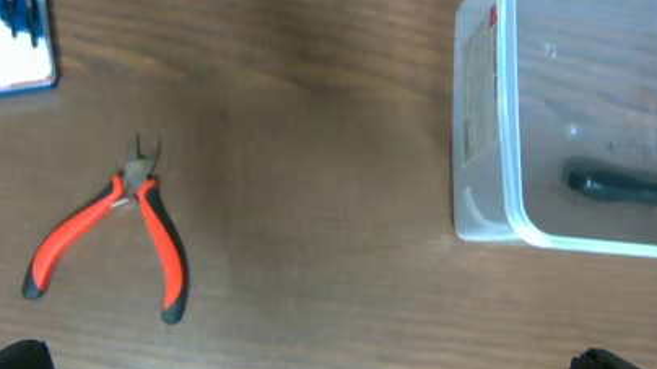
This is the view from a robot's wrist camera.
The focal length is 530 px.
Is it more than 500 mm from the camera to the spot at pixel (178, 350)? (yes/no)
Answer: No.
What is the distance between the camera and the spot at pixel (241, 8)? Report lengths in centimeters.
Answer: Approximately 34.2 cm.
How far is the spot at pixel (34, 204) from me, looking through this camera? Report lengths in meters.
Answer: Approximately 0.299 m.
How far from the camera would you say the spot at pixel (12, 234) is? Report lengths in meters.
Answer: Approximately 0.293 m.
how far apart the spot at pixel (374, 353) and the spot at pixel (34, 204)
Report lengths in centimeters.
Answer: Approximately 21.6 cm.
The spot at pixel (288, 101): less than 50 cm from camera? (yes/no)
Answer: Yes.
